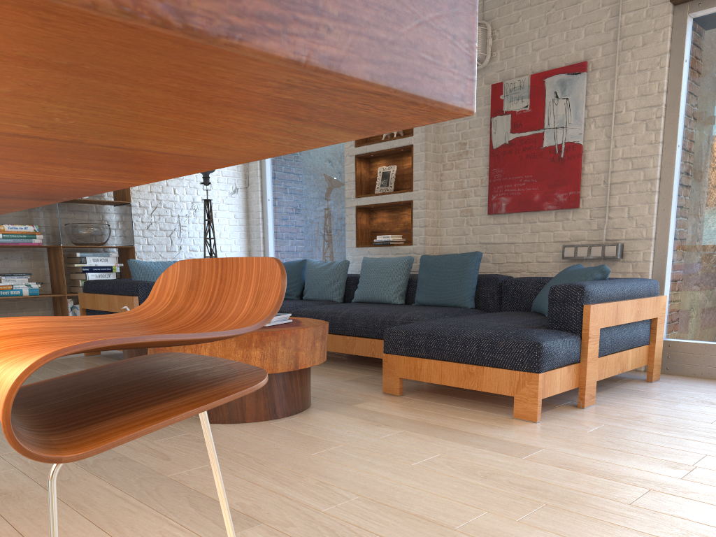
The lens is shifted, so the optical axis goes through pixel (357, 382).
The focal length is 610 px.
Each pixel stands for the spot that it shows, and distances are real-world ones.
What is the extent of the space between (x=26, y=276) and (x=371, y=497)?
455cm

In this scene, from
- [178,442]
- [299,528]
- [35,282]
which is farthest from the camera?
[35,282]

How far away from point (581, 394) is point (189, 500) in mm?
2086

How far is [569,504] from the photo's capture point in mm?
1923

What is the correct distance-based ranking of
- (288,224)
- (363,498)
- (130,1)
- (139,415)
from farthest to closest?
(288,224) > (363,498) > (139,415) > (130,1)

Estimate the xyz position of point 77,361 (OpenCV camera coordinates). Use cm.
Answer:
(-225, -16, 489)

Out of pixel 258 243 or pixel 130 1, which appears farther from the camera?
pixel 258 243

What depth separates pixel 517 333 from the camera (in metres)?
3.00

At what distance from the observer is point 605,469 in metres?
2.24

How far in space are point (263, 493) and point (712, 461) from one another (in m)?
1.69

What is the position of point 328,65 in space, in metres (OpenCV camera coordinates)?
(-0.01, -0.15, 0.29)

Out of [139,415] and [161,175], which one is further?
[139,415]

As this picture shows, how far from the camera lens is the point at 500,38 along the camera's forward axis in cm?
453

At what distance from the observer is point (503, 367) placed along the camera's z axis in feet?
9.76

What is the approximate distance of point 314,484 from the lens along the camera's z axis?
213cm

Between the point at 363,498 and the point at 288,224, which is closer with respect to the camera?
the point at 363,498

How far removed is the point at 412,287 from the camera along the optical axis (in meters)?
4.87

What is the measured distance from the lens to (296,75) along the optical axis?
0.96ft

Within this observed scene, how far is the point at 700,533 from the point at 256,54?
1.85 metres

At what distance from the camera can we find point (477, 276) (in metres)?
4.50

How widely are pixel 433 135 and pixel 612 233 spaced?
5.60ft

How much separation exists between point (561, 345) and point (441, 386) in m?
0.97

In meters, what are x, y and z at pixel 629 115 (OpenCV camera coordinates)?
(1.77, -1.74, 3.97)
